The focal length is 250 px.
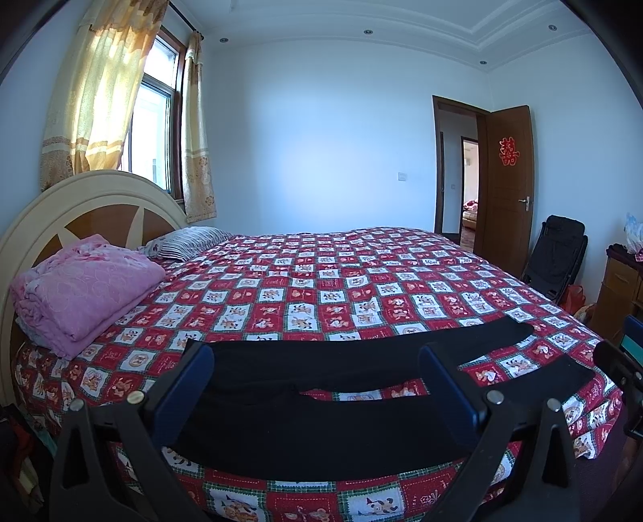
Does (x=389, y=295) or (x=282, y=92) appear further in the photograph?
(x=282, y=92)

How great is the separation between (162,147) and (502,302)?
234.5cm

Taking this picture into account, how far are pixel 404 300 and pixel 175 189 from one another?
1937 millimetres

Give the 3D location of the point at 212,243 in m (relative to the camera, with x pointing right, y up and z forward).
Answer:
(-0.636, 0.193, 1.445)

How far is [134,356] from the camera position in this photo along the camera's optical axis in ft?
1.458

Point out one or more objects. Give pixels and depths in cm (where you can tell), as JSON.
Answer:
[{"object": "headboard", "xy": [80, 201]}, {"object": "black folding chair", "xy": [559, 257]}, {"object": "wooden cabinet", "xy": [619, 289]}, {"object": "folded pink blanket", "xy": [84, 289]}, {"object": "striped pillow", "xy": [189, 241], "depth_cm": 128.3}, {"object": "open door", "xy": [506, 181], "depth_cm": 199.0}]

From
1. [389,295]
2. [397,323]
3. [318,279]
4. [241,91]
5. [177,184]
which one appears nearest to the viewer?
[397,323]

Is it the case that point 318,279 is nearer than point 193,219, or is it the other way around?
point 318,279

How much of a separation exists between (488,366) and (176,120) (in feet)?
7.913

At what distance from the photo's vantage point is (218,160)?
2.255 metres

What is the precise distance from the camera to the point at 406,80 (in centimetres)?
195.6

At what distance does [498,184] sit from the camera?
7.108 feet

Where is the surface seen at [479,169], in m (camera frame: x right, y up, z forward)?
(2.165, 1.367, 2.481)

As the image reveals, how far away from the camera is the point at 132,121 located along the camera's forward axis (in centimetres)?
105.6

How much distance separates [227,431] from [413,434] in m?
0.284

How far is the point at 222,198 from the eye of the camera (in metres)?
2.402

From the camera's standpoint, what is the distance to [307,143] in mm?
2248

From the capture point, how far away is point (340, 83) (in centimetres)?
199.5
